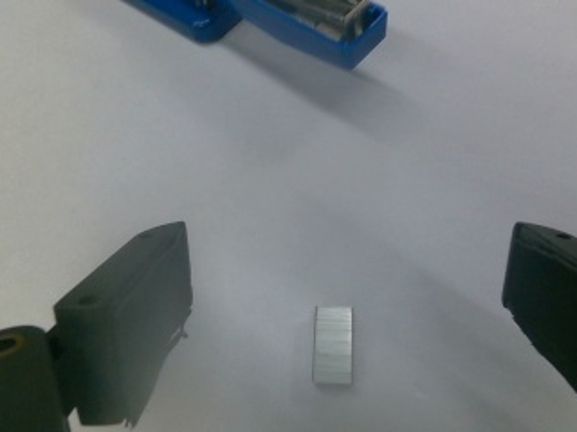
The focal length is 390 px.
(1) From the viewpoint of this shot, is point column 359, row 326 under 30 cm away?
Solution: Yes.
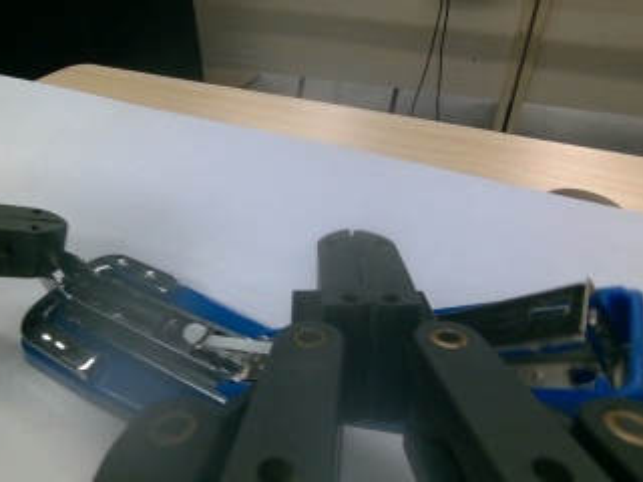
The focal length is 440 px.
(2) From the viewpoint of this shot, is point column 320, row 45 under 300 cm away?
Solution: Yes.
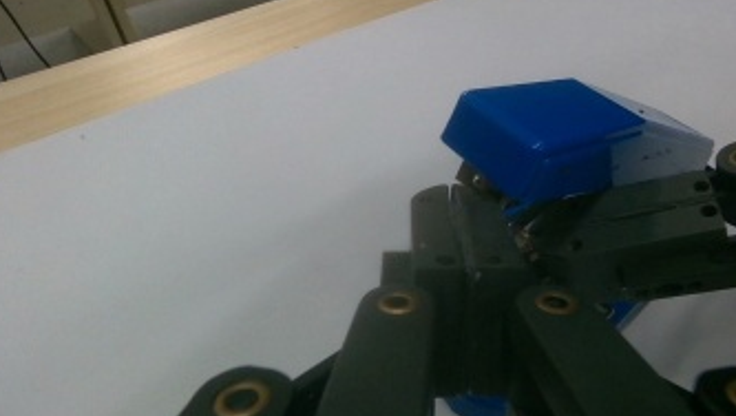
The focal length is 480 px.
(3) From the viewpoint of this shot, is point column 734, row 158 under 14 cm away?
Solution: Yes.
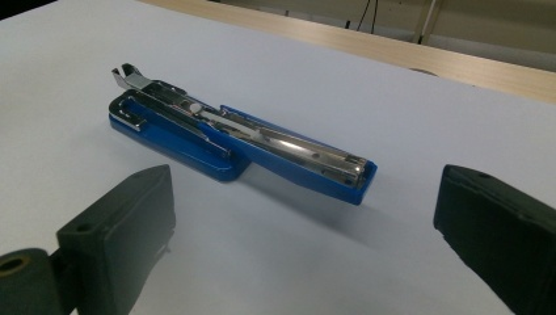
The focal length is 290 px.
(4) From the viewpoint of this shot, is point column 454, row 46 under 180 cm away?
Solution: Yes.
